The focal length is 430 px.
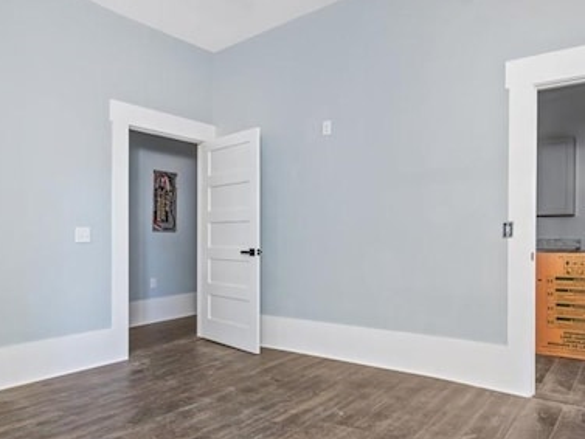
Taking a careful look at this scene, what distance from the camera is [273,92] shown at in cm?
417

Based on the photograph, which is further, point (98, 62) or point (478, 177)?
point (98, 62)

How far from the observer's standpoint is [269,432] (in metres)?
2.19

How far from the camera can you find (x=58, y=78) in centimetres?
335

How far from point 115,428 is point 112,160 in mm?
2211

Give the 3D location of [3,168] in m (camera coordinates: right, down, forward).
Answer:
(-2.03, -0.35, 3.03)

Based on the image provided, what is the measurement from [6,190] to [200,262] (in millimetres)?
1878

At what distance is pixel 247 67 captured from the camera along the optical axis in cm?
439

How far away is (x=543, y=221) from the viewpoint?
5.33 metres

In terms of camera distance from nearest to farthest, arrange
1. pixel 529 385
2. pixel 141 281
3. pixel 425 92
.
pixel 529 385, pixel 425 92, pixel 141 281

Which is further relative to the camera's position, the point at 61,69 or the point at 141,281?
the point at 141,281

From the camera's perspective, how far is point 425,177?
10.6 ft

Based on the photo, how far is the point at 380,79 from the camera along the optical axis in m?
3.49

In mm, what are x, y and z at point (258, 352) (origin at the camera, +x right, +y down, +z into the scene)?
(-305, 1193, 3735)

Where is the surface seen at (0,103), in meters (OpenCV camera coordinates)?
(-2.04, -0.80, 3.04)

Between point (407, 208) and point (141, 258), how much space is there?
341 centimetres

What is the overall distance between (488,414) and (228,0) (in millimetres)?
3570

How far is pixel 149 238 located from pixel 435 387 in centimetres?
384

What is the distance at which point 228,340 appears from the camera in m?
4.01

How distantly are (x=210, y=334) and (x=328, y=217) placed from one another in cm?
170

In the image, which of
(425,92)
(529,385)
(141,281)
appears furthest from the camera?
(141,281)

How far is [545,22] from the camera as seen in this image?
9.34 feet

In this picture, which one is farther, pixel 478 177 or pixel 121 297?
pixel 121 297
